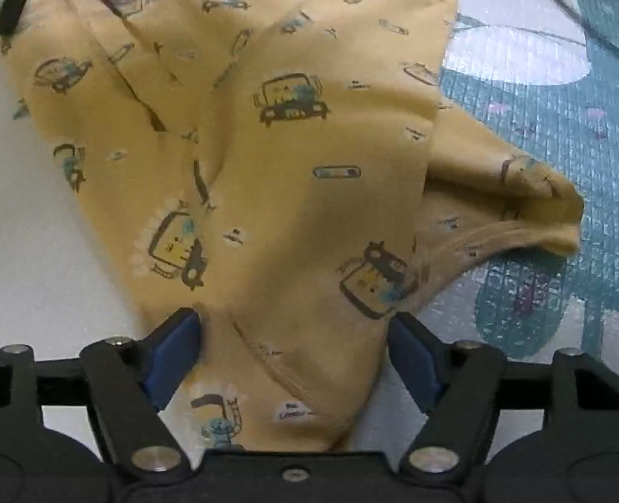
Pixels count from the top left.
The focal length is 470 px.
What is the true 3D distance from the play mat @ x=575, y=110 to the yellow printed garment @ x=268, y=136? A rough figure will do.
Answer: 0.20 m
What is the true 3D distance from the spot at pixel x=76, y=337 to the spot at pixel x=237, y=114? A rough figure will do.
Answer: 0.12 m
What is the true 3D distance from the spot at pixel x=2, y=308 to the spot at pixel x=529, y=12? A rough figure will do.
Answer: 0.39 m
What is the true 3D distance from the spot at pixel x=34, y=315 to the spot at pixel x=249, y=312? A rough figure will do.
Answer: 0.09 m
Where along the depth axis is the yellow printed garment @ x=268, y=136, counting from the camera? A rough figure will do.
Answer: 0.20 m
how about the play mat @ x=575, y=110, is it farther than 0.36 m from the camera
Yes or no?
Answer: no
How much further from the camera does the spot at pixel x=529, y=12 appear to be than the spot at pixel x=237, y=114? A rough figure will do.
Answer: 0.10 m
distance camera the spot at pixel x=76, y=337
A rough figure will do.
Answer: 0.16 m
